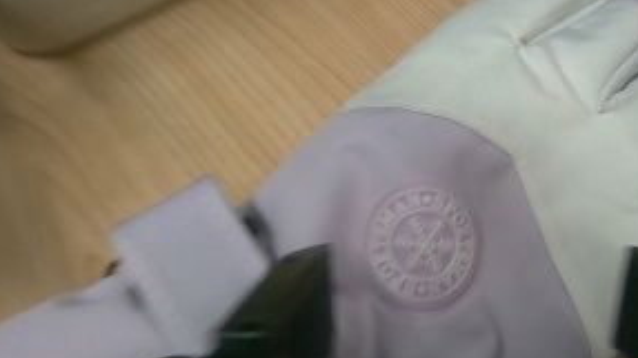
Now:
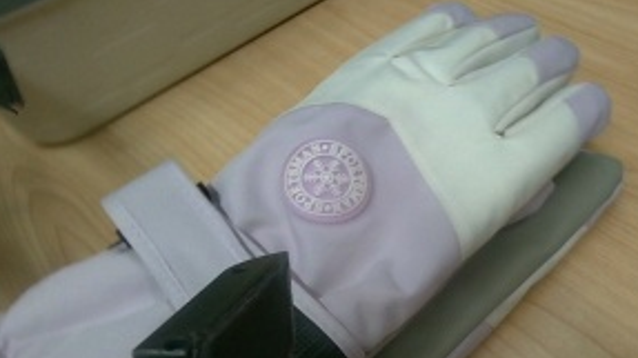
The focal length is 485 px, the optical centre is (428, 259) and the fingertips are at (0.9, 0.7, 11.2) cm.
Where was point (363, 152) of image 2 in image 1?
[474, 205]
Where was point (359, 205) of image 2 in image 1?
[461, 283]
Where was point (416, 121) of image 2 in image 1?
[550, 166]
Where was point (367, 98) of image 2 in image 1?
[486, 117]
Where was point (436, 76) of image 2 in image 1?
[582, 93]
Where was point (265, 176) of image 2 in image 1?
[342, 228]
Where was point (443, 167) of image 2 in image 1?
[580, 247]
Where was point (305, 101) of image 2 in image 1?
[391, 89]
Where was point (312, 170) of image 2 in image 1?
[406, 232]
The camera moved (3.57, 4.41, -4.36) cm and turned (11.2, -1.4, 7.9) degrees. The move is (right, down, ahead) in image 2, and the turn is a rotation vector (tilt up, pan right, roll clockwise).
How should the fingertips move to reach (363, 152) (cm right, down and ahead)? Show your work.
In image 1: (474, 205)
Lens distortion: small
Corrected for the turn = (474, 205) rotated by (-11.2, 1.4, -7.9) degrees = (484, 293)
Shift in y = 293 - 152 = 141 px
Pixels from centre = 293 - 259 = 34 px
Depth = (focal length * move down - pixels from centre * move ahead) / shift = (485 * 4.41 - 34 * (-4.36)) / 141 = (2138.85 - (-148.24)) / 141 = 2287.09 / 141 = 16.2 cm
Right of the camera = (x - centre x) * depth / focal length = (363 - 428) * 16.2 / 485 = -2.2 cm
Down from the camera = (y - centre y) * depth / focal length = (152 - 259) * 16.2 / 485 = -3.6 cm
Offset = (right, down, depth) - fingertips = (-2.2, -3.6, 16.2) - (0.9, 0.7, 11.2) = (-3.1, -4.3, 5.0) cm
Between the fingers? no
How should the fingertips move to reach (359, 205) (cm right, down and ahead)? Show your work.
In image 1: (461, 283)
Lens distortion: small
Corrected for the turn = (461, 283) rotated by (-11.2, 1.4, -7.9) degrees = (484, 374)
Shift in y = 374 - 205 = 169 px
Pixels from centre = 374 - 259 = 115 px
Depth = (focal length * move down - pixels from centre * move ahead) / shift = (485 * 4.41 - 115 * (-4.36)) / 169 = (2138.85 - (-501.4)) / 169 = 2640.25 / 169 = 15.6 cm
Right of the camera = (x - centre x) * depth / focal length = (359 - 428) * 15.6 / 485 = -2.2 cm
Down from the camera = (y - centre y) * depth / focal length = (205 - 259) * 15.6 / 485 = -1.7 cm
Offset = (right, down, depth) - fingertips = (-2.2, -1.7, 15.6) - (0.9, 0.7, 11.2) = (-3.1, -2.4, 4.4) cm
Between the fingers? no
